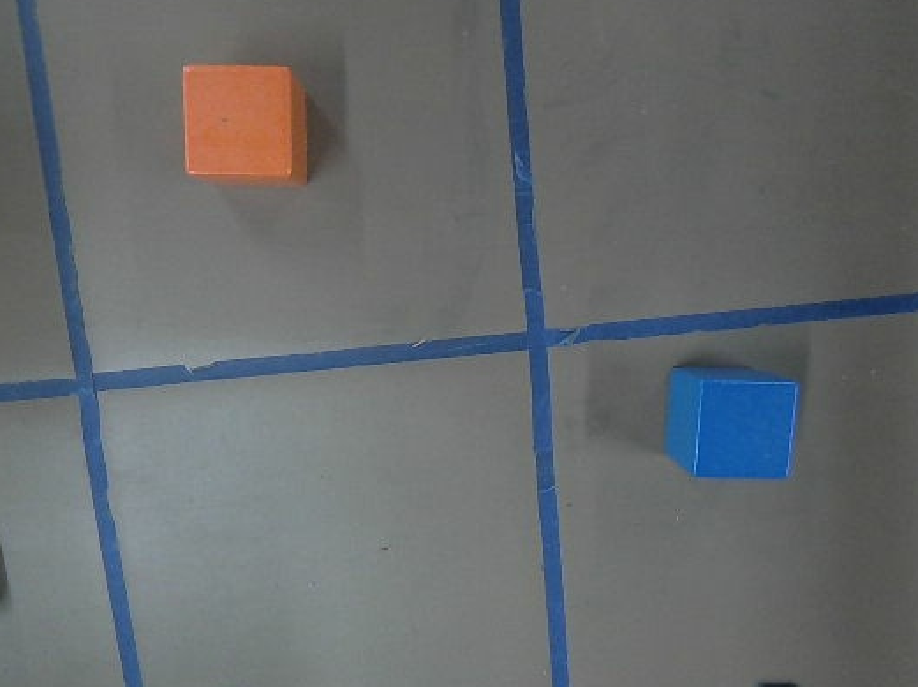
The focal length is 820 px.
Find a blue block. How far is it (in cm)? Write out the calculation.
Pixel: (733, 418)
Edge pixels: (669, 419), (793, 427)
Size in the image = sqrt((793 - 669)^2 + (427 - 419)^2) = 124 px
True size ≈ 6.2 cm
Distance = focal length * true size / size in the image = 820 * 6.2 / 124 = 41.0 cm
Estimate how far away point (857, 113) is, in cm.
42.2
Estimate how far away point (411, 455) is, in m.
0.452
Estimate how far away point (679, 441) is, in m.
0.429
